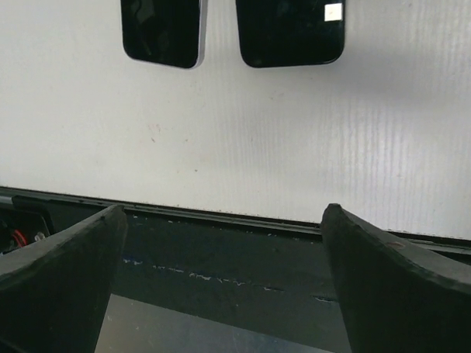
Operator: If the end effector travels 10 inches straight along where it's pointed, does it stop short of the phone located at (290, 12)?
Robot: Nope.
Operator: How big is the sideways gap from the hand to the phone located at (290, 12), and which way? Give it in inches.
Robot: Right: 1.8 inches.
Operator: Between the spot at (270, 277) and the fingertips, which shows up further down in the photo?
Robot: The spot at (270, 277).
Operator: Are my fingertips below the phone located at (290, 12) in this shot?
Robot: Yep.
